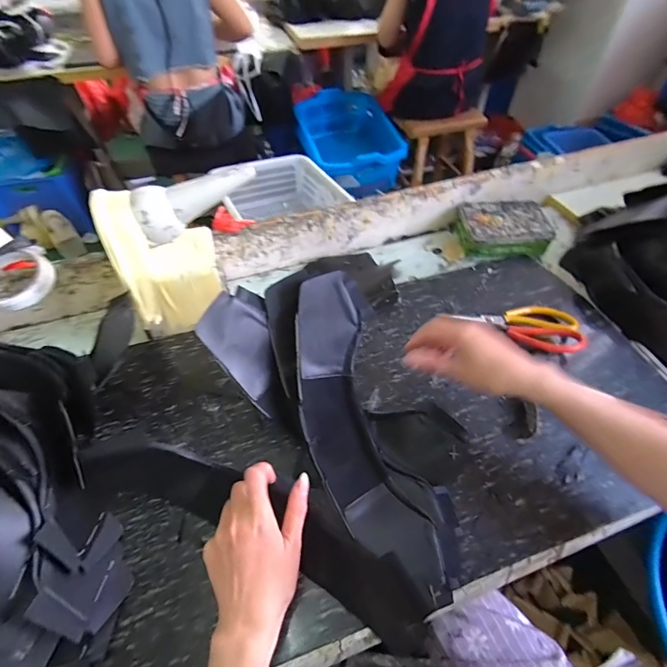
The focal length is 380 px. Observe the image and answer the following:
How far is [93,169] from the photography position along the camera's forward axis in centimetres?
213.6

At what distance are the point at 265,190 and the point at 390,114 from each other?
2.795 ft

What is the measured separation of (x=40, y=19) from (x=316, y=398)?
219.2 cm

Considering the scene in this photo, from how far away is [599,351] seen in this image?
0.56 m

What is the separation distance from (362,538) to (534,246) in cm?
58.8

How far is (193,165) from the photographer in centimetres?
152.9

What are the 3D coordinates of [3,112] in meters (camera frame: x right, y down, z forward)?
(-1.326, -0.888, 1.513)

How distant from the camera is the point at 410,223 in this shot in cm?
73.5

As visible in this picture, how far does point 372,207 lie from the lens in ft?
2.18

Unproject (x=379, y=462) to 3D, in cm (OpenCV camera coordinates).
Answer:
(5.1, 14.2, 41.4)

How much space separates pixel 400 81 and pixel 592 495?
187.4cm

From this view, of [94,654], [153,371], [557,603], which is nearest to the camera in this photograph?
[94,654]

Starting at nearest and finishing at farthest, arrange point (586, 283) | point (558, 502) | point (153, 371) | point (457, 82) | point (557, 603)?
point (558, 502)
point (153, 371)
point (586, 283)
point (557, 603)
point (457, 82)

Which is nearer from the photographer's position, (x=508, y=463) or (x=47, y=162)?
(x=508, y=463)

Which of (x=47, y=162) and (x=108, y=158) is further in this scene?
(x=108, y=158)

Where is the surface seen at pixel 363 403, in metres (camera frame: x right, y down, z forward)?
(0.039, 0.091, 0.490)

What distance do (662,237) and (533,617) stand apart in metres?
0.99

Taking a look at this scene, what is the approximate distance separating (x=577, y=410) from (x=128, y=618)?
0.47 meters

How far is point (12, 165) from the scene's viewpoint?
178.3 centimetres

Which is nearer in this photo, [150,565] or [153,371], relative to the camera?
[150,565]

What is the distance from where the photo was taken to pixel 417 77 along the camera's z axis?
167.7 cm

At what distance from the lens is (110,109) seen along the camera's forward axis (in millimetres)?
2046

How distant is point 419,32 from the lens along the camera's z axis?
62.99 inches
